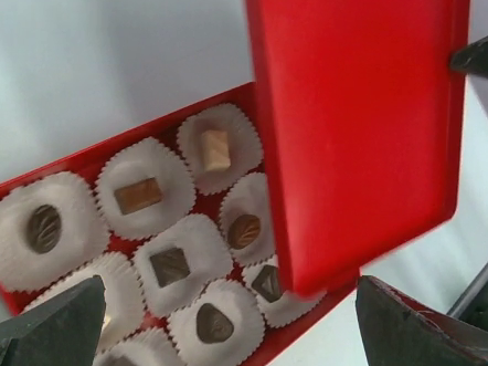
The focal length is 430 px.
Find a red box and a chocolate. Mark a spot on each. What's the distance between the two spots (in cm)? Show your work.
Red box: at (353, 102), depth ≈ 26.2 cm
Chocolate: at (142, 194), depth ≈ 34.6 cm
Gap in the image plane ≈ 15.4 cm
Depth gap = 34.6 − 26.2 = 8.4 cm
Straight-line distance = √(gap in the image plane² + depth gap²) = √(15.4² + 8.4²) = 17.5 cm
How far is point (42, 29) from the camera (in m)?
0.345
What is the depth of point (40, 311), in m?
0.110
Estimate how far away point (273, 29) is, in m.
0.218
